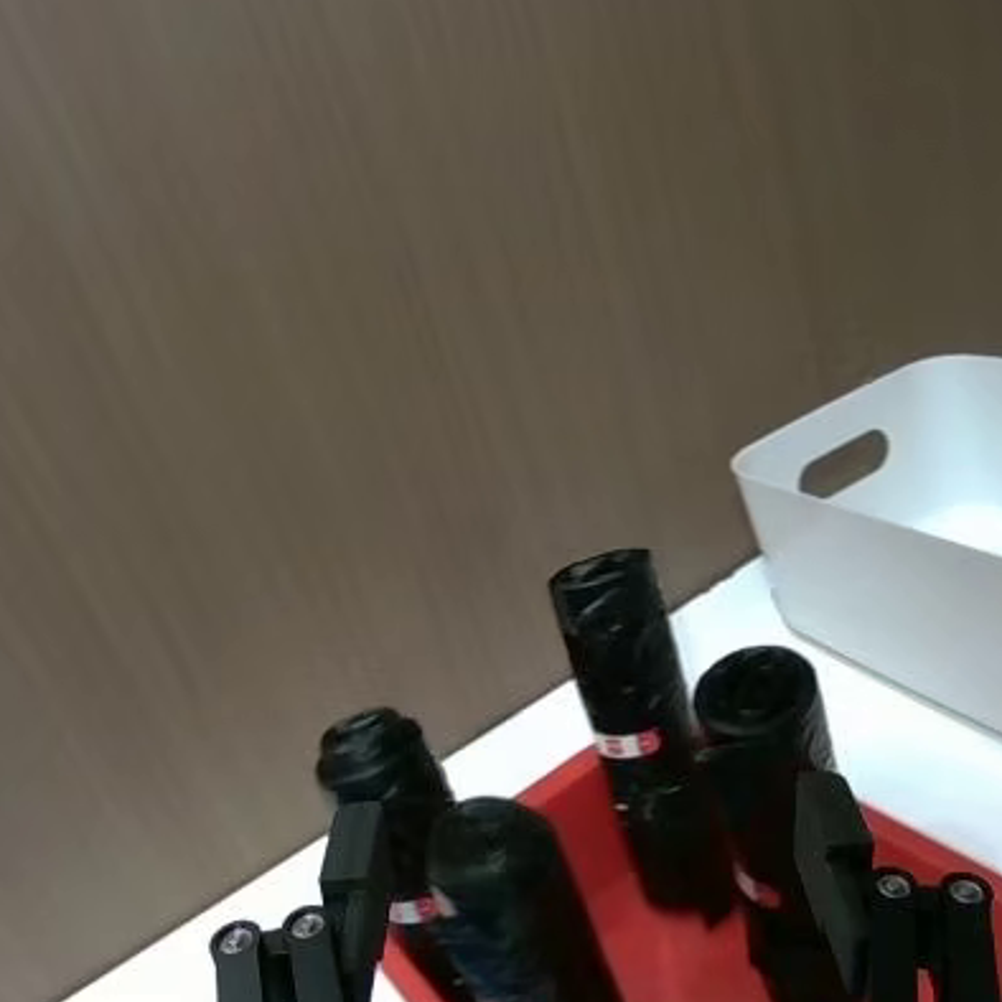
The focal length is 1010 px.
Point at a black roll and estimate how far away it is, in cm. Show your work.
Location: (514, 926)
Opposite edges: (450, 952), (577, 900)
Size in pixels = sqrt((577 - 450)^2 + (952 - 900)^2) = 137 px
True size: about 3.9 cm
Depth = focal length * true size / size in pixels = 1010 * 3.9 / 137 = 28.8 cm
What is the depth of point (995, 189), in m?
0.801
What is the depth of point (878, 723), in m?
0.531
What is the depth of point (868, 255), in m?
0.737
